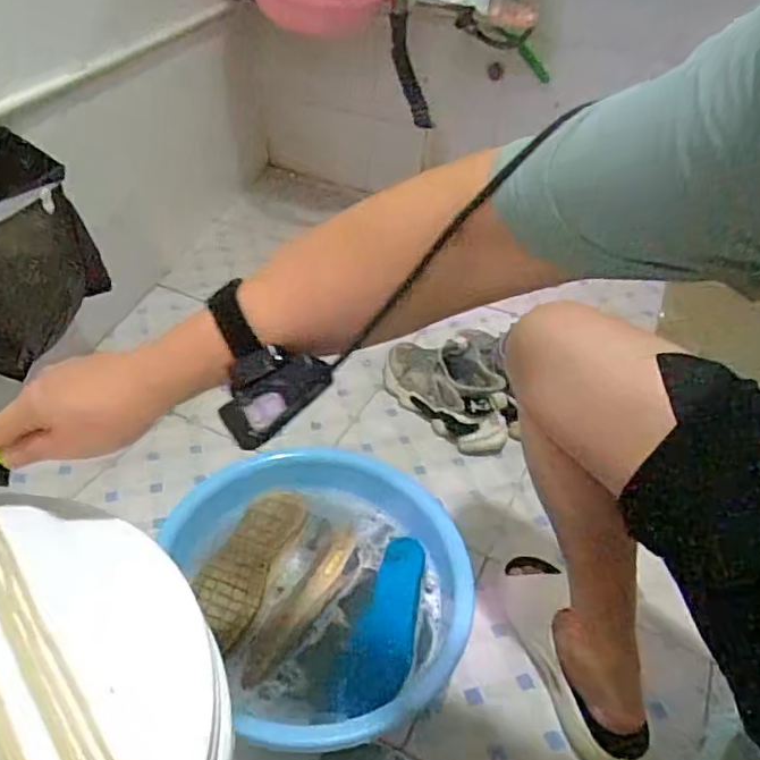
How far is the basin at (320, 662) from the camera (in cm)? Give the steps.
Edge pixels: (160, 546), (467, 546)
True size ≈ 39.5 cm
Apparent size = 467 - 160 = 307 px
Focal length ≈ 650 px
Depth = focal length * true size / apparent size = 650 * 39.5 / 307 = 83.6 cm
